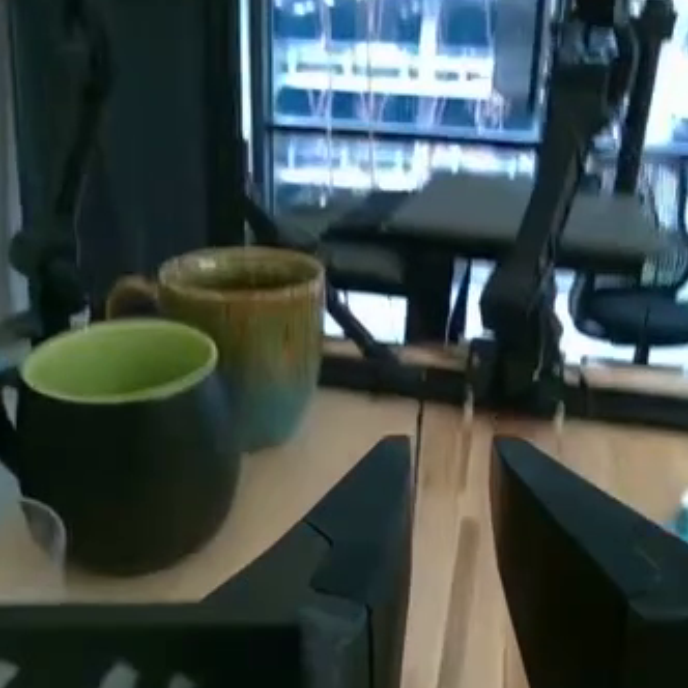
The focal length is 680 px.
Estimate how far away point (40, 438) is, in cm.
27.6
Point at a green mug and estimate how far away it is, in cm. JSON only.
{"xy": [123, 440], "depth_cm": 27.7}
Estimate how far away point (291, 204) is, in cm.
155.2
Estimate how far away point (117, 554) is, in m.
0.304
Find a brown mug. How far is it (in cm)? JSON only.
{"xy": [243, 328], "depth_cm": 37.9}
